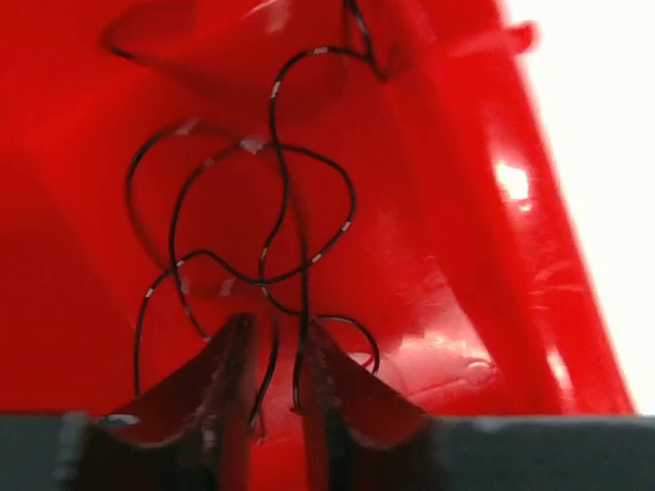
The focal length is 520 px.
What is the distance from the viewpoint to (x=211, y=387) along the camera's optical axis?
3.38 inches

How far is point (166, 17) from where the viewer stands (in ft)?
0.415

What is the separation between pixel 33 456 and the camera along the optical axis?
0.097 feet

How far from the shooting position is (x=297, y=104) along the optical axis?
13.5cm

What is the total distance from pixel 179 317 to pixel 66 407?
4.0 centimetres

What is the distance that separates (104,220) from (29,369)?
0.046 m

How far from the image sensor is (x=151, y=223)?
0.147 meters

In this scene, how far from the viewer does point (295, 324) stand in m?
0.151

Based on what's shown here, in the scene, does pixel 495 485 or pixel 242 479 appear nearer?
pixel 495 485

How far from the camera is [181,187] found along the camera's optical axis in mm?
143

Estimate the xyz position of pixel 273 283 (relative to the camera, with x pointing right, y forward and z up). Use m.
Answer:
(-0.016, 0.148, -0.011)

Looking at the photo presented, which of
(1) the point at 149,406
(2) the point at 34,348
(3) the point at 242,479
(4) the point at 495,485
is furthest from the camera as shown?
(2) the point at 34,348

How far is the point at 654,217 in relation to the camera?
0.437ft

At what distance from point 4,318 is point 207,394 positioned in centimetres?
7.4

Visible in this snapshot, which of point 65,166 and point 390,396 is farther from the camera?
point 65,166

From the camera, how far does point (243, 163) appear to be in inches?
5.51

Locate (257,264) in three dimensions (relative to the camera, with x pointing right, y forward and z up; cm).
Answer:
(-2.0, 14.7, -0.6)

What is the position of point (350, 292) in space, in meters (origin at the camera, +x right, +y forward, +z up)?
(0.006, 0.147, -0.014)

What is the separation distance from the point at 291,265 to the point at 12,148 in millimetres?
83

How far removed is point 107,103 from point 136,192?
0.083ft

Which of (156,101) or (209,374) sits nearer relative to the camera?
(209,374)

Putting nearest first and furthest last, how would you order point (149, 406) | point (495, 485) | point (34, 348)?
point (495, 485) → point (149, 406) → point (34, 348)

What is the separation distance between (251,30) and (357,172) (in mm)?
45
